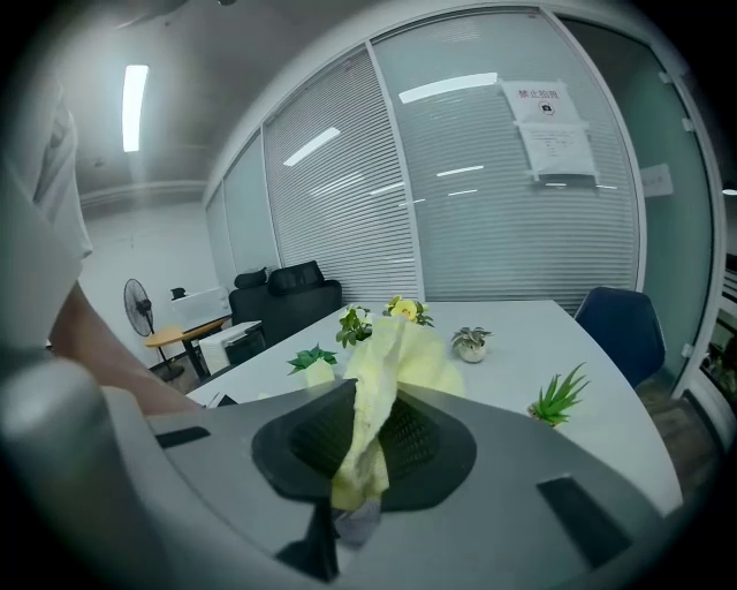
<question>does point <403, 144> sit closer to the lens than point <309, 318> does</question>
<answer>Yes</answer>
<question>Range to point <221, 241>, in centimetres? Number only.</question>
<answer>194.7</answer>
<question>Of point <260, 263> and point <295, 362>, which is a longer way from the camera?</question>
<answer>point <260, 263></answer>
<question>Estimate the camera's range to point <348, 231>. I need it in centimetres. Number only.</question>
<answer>93.5</answer>
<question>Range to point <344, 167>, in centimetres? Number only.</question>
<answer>82.9</answer>
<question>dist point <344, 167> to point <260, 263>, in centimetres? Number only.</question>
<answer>119.0</answer>
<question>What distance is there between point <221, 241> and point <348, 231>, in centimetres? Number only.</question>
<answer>220.0</answer>
